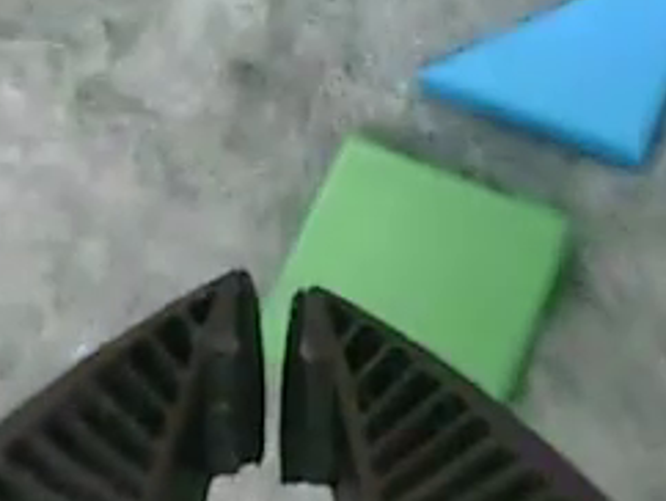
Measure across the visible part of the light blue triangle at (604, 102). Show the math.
Real size: about 2.5 cm
Edge pixels: (562, 7), (632, 166)
Apparent size = sqrt((632 - 562)^2 + (166 - 7)^2) = 174 px
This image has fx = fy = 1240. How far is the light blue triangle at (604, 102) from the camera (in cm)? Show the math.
Depth = focal length * real size / apparent size = 1240 * 2.5 / 174 = 17.8 cm
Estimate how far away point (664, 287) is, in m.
0.192
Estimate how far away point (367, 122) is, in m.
0.187
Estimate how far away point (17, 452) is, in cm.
10.1
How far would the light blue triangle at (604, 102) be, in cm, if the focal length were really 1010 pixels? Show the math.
Depth = focal length * real size / apparent size = 1010 * 2.5 / 174 = 14.5 cm
